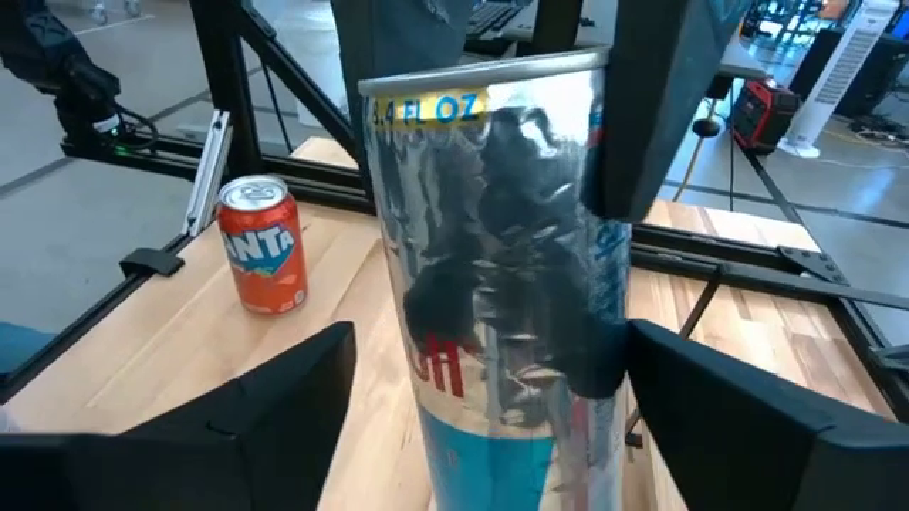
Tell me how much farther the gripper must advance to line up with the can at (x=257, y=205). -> 27.1 cm
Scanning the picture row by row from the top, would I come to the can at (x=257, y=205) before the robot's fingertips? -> Yes
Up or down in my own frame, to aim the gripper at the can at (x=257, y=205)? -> Down
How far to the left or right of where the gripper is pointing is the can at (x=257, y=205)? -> Left 17.1 cm
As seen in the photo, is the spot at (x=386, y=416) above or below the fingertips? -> Below
